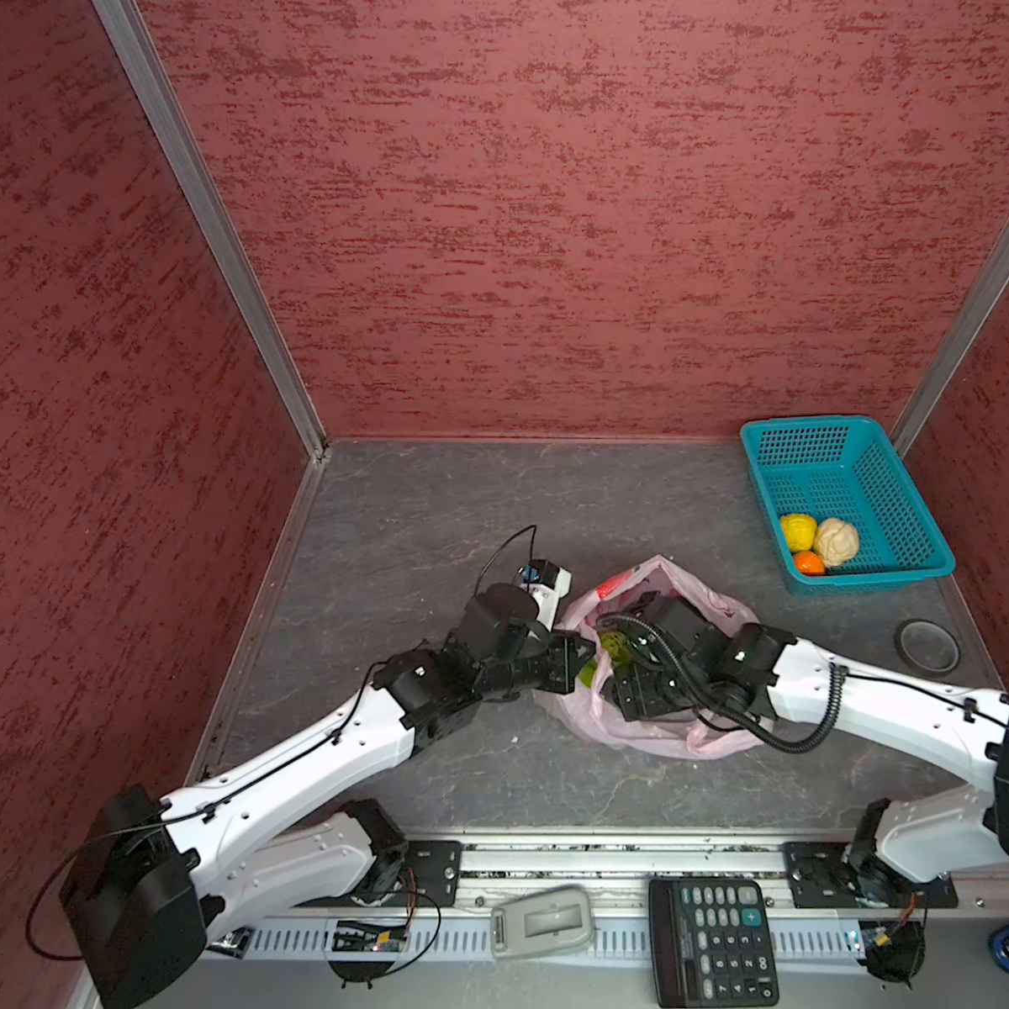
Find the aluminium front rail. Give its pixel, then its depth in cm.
(616, 873), 76.8 cm
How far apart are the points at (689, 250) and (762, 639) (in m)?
0.63
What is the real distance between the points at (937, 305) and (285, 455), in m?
1.21
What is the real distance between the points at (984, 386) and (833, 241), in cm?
36.7
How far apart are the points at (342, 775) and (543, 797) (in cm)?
38.9
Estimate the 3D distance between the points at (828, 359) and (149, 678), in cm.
117.4
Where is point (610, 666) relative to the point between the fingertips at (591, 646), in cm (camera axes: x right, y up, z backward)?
2.3, -1.5, 3.8
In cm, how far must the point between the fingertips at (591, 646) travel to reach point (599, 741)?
11.3
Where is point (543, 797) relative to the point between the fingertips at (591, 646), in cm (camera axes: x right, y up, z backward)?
-6.3, -21.2, -4.1
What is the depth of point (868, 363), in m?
1.12
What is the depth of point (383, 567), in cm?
104.6
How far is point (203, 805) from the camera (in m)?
0.43
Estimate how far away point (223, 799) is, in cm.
44.0
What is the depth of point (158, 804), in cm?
42.9
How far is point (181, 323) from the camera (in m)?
0.86
